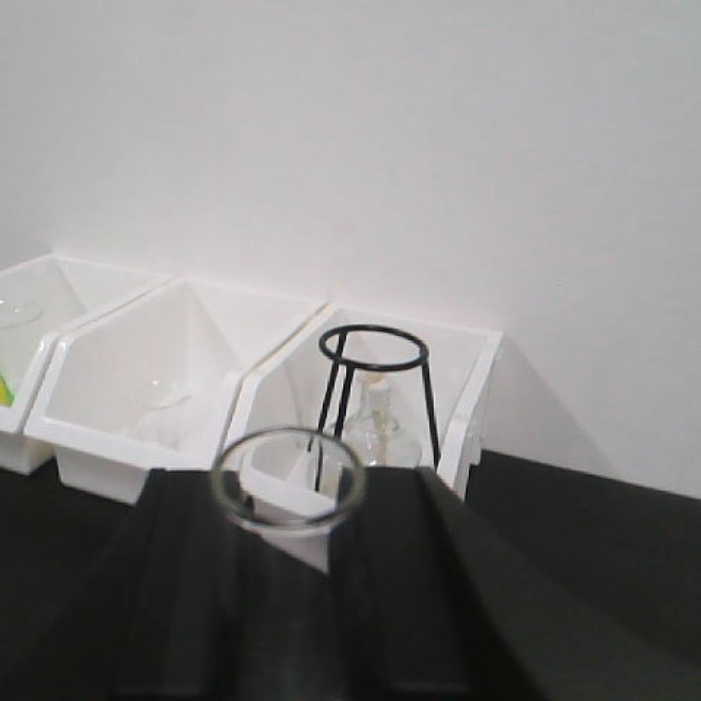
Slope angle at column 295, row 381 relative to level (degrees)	88
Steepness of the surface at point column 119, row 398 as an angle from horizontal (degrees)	85
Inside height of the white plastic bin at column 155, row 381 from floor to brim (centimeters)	10
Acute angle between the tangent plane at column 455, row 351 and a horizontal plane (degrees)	75
